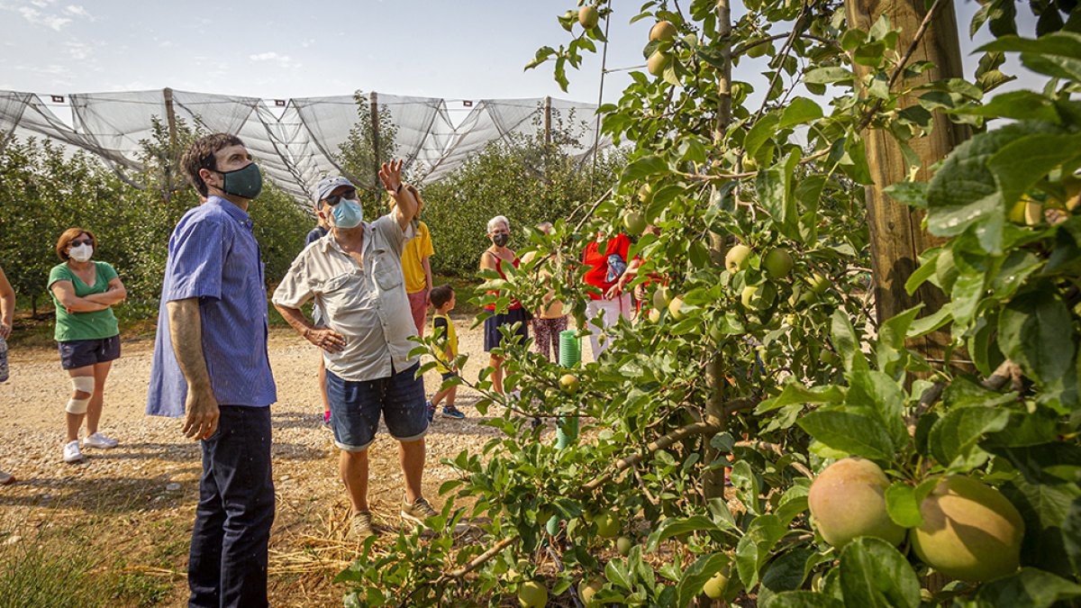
1. Not the length, the width: how wide is the man in beige shirt at x=363, y=337?
0.57 meters
2. Determine the length of the man in beige shirt at x=363, y=337.
1.87 meters
3. Looking at this photo, is the man in beige shirt at x=363, y=337 or the apple branch at x=669, y=440 farther from where the picture was taken?
the man in beige shirt
4. how far is the man in beige shirt at x=363, y=337 from the apple branch at x=669, y=440 in real life
1.94 meters
